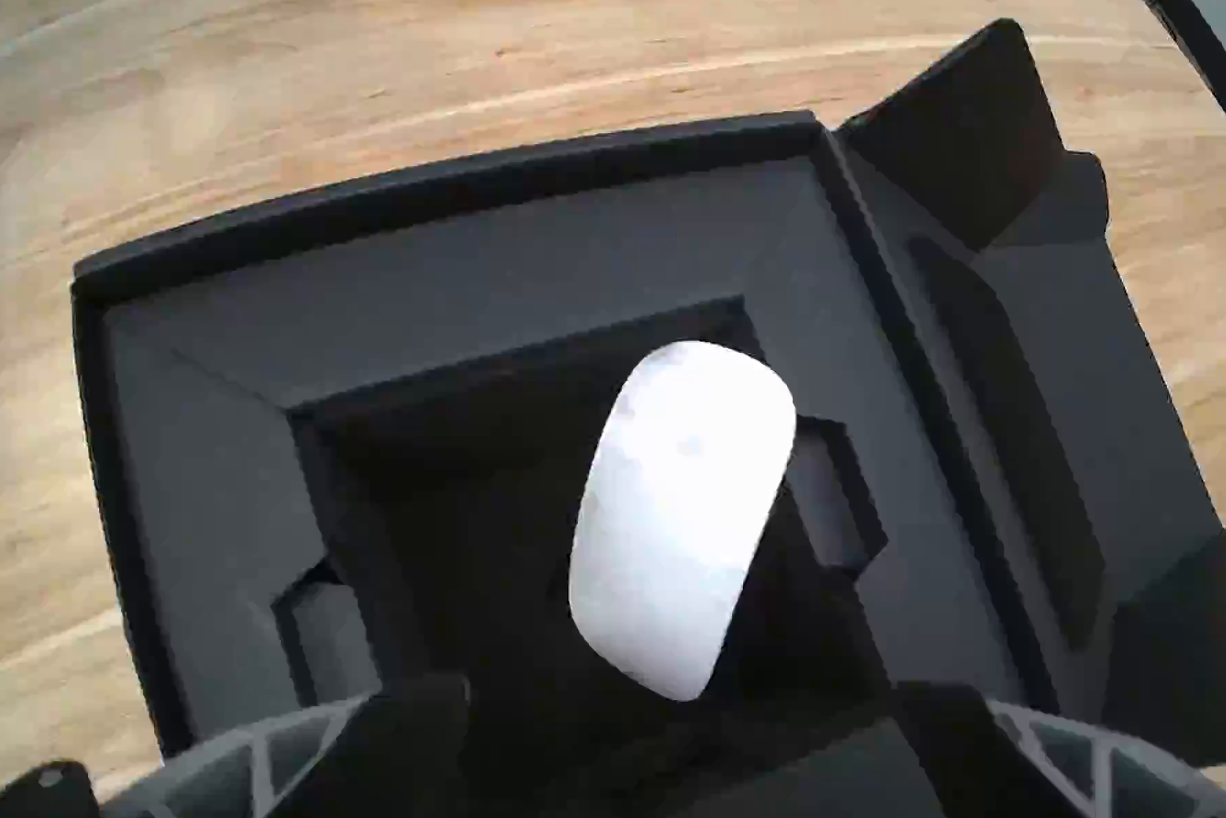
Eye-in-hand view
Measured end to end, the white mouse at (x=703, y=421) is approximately 10.7 cm.
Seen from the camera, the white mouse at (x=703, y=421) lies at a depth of 18.2 cm.
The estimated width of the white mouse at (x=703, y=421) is 5.4 cm.
